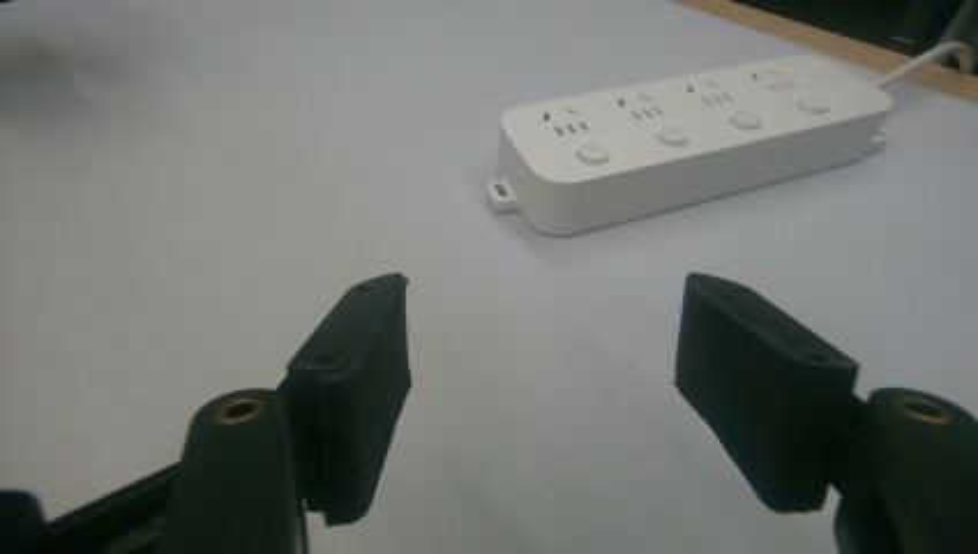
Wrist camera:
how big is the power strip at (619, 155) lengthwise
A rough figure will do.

I'd guess 20 cm.

